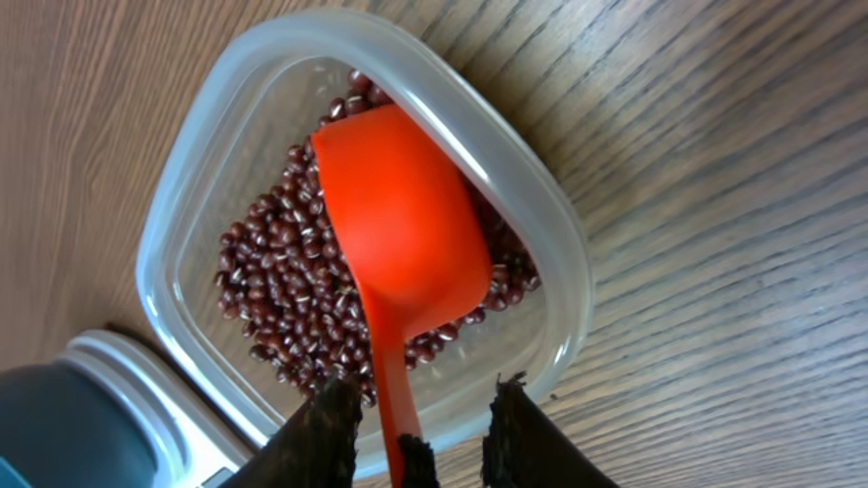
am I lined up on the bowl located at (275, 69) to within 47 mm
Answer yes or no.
No

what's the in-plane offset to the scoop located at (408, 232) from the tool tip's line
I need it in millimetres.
6 mm to the left, 26 mm up

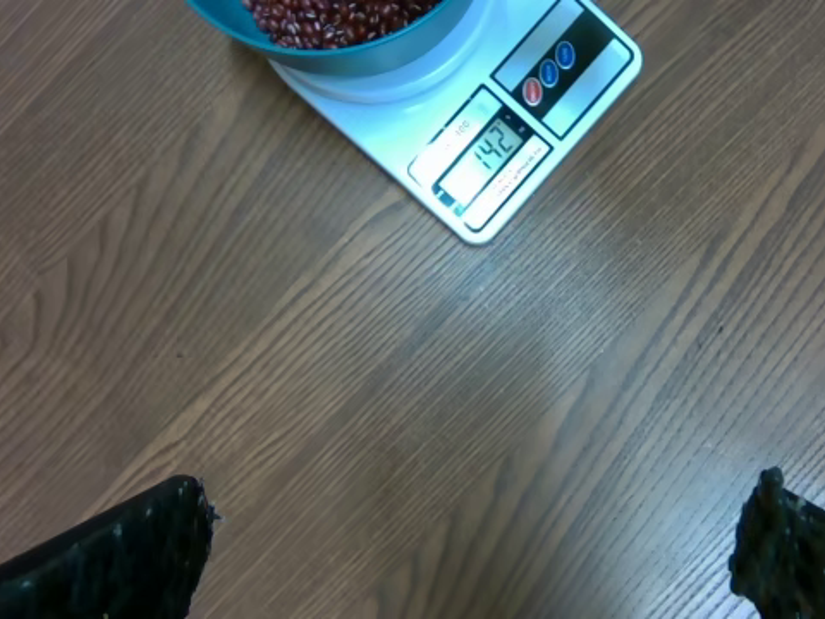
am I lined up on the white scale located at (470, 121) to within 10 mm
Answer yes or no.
No

